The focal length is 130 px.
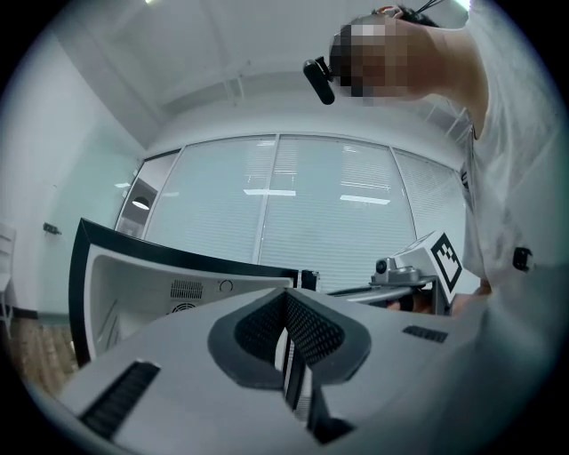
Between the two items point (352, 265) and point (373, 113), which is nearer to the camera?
point (352, 265)

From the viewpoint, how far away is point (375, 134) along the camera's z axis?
1.047m

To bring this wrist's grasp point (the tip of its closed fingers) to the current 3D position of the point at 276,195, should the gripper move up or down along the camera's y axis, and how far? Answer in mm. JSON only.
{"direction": "up", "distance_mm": 258}

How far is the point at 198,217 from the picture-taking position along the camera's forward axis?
0.877 m

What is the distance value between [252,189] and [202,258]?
81.2 centimetres

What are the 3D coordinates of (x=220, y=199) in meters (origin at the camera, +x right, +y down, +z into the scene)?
(-0.466, -0.195, 0.910)

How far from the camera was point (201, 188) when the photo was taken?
95.9 centimetres

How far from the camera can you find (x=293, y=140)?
3.460 feet

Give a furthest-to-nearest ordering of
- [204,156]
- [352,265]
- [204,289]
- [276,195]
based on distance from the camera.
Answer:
[204,156]
[276,195]
[352,265]
[204,289]

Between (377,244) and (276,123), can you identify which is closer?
(377,244)

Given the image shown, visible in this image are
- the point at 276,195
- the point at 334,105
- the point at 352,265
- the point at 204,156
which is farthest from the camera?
the point at 334,105

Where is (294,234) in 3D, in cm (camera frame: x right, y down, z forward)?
(5.7, 4.7, 79.5)

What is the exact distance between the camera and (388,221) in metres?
0.781

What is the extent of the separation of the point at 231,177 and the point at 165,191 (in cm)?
70.2

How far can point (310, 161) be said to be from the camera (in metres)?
0.967

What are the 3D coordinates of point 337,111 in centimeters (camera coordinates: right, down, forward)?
(58.4, -129.1, 117.9)

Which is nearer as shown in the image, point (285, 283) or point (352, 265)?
point (285, 283)

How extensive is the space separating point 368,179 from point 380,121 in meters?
1.013

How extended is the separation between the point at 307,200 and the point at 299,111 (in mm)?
1128

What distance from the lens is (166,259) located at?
0.442 feet

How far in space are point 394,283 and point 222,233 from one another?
881 mm

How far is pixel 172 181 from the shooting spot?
1022 millimetres

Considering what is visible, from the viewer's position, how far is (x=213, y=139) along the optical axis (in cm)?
111.6

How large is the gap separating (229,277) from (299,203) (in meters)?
0.714

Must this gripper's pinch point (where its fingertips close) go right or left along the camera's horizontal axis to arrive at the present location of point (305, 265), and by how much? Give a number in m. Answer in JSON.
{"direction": "right", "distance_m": 0.105}

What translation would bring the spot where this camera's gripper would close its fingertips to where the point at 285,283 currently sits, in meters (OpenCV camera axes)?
(-0.006, 0.091, 0.216)

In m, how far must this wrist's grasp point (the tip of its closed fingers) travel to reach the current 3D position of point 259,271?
0.161
